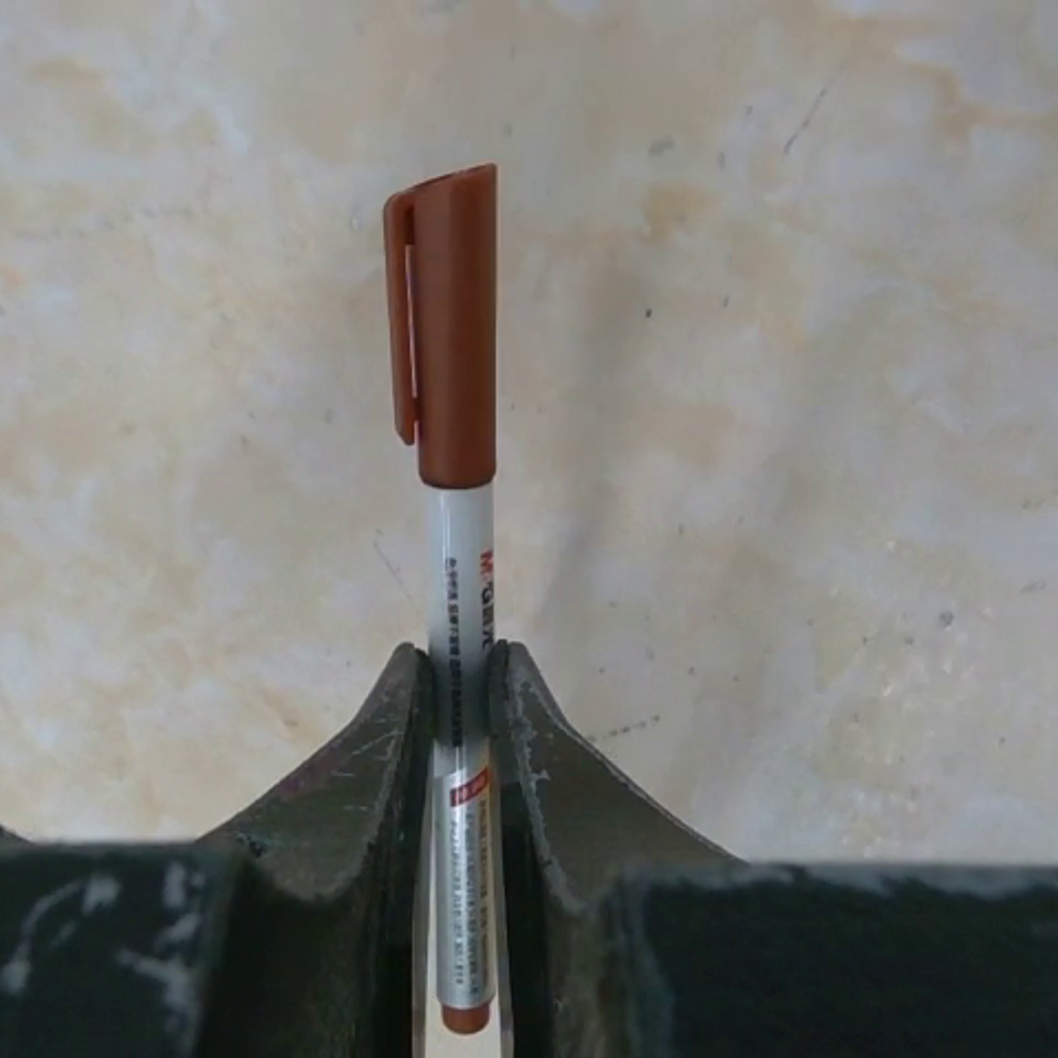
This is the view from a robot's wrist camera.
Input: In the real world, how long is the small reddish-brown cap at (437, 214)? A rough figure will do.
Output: It comes to about 4 cm.
